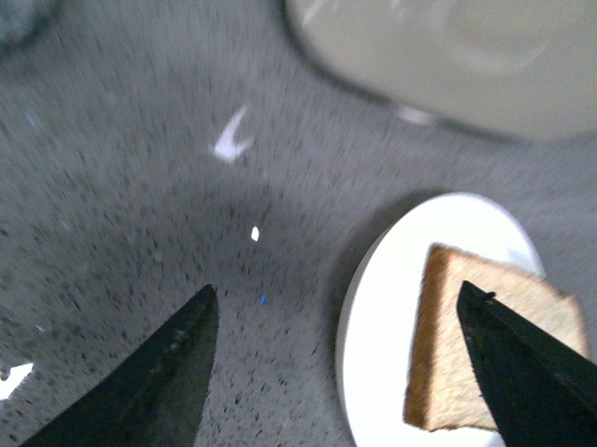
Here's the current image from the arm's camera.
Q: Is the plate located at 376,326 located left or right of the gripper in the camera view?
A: right
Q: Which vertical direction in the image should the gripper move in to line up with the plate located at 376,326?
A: down
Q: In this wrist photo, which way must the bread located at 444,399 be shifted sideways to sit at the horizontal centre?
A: left
